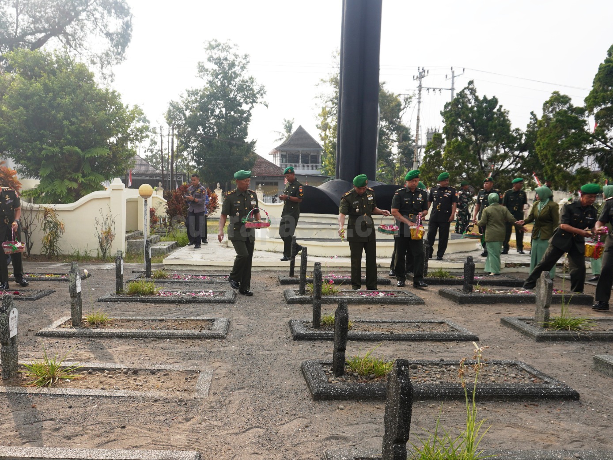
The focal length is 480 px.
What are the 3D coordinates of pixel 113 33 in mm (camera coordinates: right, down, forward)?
(-12025, -12254, 29634)

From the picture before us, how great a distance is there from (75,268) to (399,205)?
5475mm

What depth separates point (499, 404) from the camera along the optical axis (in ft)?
13.6

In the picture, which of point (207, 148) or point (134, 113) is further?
point (207, 148)

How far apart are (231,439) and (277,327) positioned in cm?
300

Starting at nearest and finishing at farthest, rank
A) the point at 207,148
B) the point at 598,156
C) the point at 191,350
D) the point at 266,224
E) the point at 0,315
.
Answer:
the point at 0,315 < the point at 191,350 < the point at 266,224 < the point at 598,156 < the point at 207,148

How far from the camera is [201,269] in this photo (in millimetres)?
10945

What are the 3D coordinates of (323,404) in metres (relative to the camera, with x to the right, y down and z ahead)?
(0.14, 1.46, 4.01)

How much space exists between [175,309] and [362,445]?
15.3 ft

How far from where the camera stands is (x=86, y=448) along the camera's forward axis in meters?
3.14

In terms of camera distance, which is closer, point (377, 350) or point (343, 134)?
point (377, 350)

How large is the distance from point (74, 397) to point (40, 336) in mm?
2196

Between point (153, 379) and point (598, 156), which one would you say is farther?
point (598, 156)

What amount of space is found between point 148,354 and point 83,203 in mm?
9070

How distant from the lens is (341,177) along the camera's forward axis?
55.6ft

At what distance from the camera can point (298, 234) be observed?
554 inches

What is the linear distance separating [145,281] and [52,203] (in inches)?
311

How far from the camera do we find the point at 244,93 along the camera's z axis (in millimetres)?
42831

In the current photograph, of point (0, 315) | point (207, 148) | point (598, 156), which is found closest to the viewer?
point (0, 315)

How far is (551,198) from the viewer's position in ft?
30.5

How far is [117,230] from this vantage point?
1301cm

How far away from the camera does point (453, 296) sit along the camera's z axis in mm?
8272

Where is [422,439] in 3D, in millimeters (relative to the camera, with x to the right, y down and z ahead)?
(827, 1492, 3426)
